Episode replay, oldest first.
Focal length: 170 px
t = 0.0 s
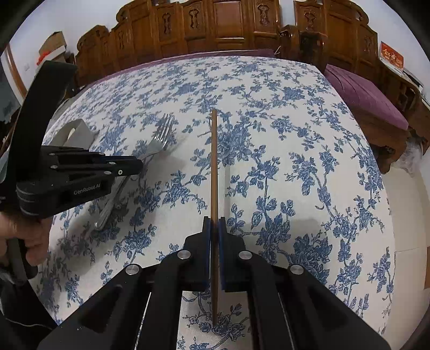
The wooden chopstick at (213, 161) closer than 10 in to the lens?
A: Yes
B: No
A
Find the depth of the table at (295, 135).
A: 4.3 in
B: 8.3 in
B
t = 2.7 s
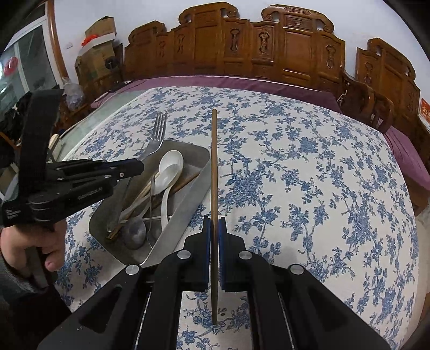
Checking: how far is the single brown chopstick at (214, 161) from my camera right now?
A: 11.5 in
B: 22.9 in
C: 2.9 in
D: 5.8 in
D
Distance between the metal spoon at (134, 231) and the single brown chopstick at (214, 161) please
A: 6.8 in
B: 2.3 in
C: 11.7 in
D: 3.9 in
A
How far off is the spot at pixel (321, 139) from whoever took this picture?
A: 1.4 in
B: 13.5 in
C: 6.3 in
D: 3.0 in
B
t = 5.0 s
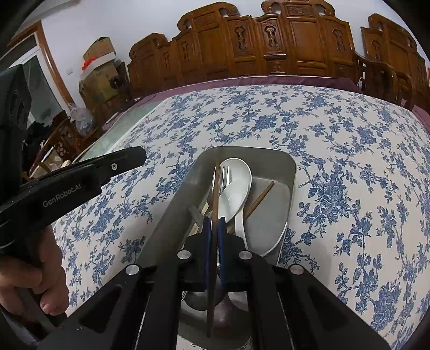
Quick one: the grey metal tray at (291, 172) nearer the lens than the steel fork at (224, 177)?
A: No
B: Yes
B
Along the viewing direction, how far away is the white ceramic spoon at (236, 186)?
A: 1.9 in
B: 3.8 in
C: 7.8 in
C
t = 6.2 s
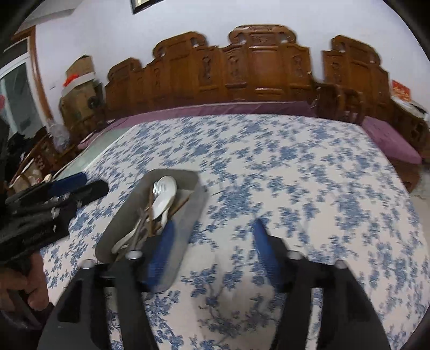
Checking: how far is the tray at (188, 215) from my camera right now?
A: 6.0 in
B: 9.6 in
B
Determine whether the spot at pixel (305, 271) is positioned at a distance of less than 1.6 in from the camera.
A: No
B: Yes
A
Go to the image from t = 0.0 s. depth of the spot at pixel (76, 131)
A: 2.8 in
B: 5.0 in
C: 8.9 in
C
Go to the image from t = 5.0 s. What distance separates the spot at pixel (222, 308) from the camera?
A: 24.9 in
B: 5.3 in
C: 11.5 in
B
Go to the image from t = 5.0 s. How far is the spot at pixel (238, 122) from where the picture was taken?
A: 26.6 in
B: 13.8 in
B
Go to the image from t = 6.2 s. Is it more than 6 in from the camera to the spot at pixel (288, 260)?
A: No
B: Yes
A
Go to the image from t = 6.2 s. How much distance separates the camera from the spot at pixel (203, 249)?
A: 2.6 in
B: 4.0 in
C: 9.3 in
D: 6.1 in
C
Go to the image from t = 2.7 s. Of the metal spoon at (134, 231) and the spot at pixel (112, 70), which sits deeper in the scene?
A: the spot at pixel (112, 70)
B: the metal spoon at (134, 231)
A
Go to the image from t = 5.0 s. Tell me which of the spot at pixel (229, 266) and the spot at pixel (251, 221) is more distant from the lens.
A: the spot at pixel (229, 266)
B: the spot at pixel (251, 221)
B
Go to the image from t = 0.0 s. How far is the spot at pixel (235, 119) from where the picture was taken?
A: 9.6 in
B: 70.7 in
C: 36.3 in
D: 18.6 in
A
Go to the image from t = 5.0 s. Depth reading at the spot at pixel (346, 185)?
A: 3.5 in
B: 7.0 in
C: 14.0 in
B
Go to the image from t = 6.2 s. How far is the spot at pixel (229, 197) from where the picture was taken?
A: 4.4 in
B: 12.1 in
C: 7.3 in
B
